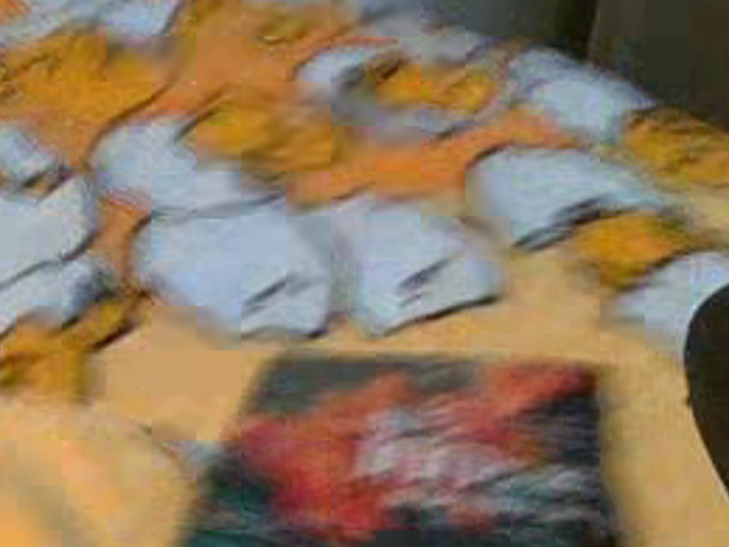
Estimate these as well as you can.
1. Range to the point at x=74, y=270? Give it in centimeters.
55.0cm.
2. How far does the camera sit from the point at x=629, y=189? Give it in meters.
0.689m.
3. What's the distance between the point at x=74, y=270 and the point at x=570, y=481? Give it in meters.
0.265m.
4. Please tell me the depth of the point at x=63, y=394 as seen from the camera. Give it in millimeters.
458mm.
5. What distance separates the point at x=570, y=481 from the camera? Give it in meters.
0.411m.
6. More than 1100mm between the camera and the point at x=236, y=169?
No.
